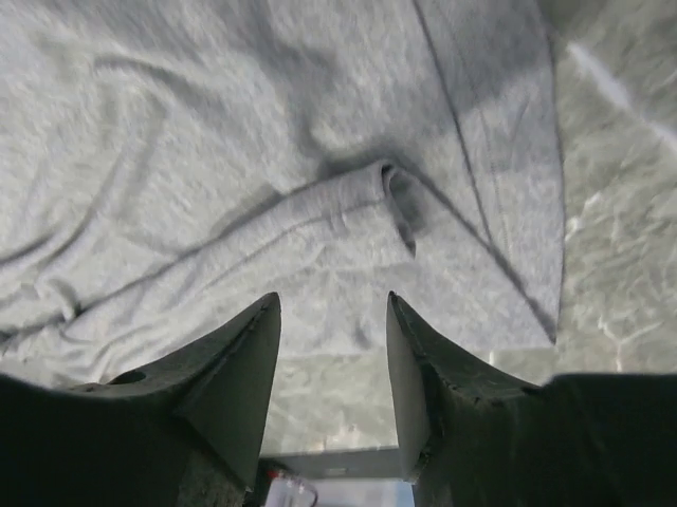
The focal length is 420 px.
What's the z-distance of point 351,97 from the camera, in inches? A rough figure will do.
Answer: 6 inches
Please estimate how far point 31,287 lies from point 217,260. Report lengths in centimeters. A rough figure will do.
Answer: 22 centimeters
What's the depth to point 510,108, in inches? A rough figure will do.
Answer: 6 inches
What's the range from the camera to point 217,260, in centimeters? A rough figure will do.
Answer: 26 centimeters
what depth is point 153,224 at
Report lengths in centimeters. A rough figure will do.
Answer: 25 centimeters
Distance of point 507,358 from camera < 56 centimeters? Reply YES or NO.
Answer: YES
